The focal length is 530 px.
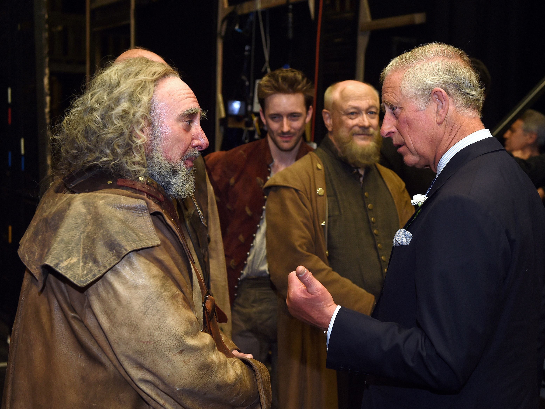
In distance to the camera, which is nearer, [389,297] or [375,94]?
[389,297]

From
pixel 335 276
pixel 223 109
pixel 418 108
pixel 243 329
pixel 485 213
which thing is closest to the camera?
pixel 485 213

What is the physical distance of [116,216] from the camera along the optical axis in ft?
4.52

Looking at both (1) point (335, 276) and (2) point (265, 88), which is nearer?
(1) point (335, 276)

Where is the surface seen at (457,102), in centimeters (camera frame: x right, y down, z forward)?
(51, -28, 146)

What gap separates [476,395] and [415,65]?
35.4 inches

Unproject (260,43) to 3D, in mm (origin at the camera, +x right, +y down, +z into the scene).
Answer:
(-96, -1299, 4308)

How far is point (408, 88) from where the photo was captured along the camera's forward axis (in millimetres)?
1503

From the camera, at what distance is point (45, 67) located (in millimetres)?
4346

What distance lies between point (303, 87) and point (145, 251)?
6.26 feet

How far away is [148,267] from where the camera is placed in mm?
1371

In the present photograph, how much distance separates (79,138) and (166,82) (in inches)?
12.5

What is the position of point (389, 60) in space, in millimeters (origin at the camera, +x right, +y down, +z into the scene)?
(848, -1046, 3848)

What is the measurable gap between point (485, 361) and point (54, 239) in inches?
44.6

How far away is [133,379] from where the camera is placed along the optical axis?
1370 mm

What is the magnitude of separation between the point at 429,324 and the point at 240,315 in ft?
5.93

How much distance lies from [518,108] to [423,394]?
232cm

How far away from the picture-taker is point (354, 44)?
3.92m

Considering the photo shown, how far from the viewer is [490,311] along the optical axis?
124cm

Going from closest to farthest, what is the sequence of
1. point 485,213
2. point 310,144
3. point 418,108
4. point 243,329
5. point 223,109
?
point 485,213 < point 418,108 < point 243,329 < point 310,144 < point 223,109

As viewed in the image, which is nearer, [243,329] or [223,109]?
[243,329]

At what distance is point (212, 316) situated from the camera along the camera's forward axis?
172 cm

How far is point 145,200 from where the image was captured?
4.75 ft
